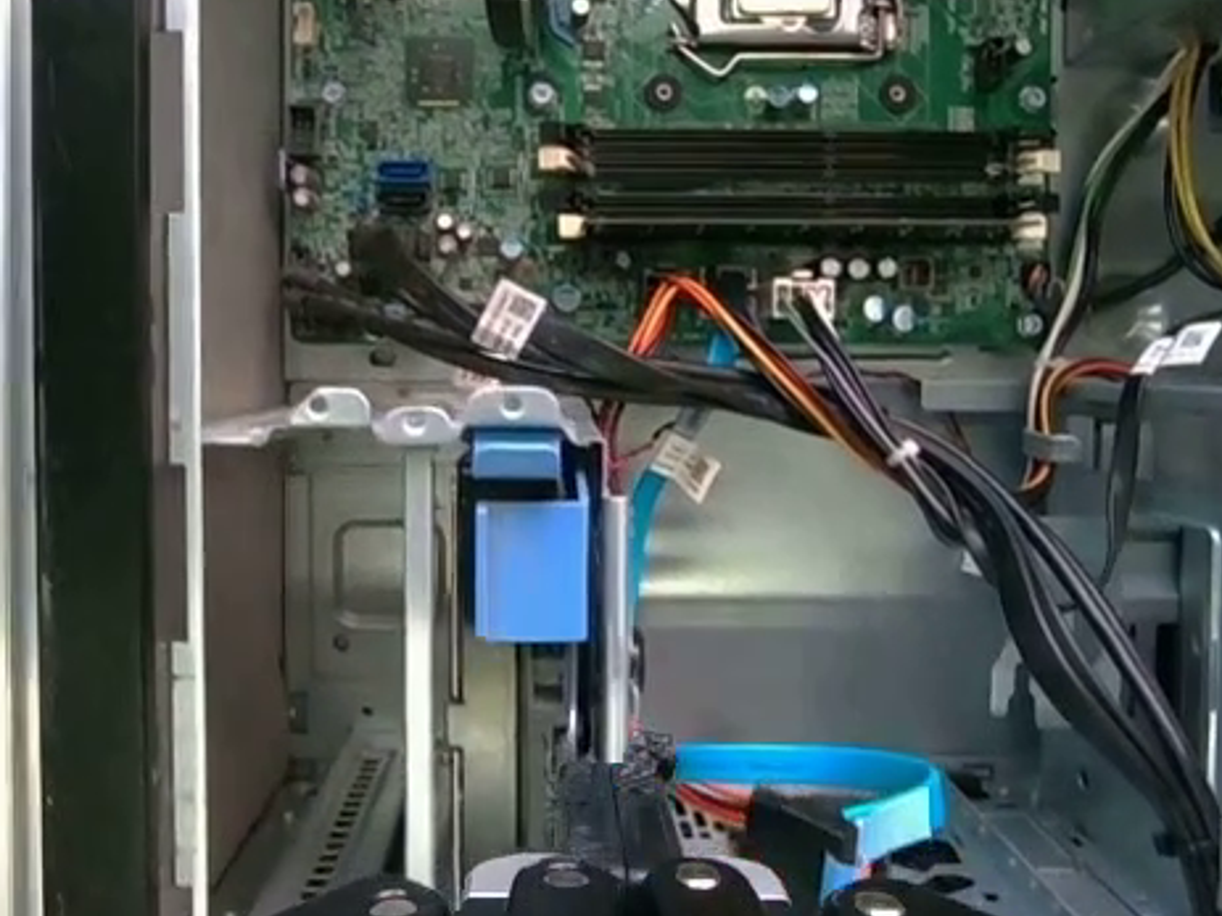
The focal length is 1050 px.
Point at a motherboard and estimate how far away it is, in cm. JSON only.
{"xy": [645, 14], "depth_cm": 33.0}
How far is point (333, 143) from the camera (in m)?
0.330
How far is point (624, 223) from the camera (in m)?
0.315
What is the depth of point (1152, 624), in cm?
33.8
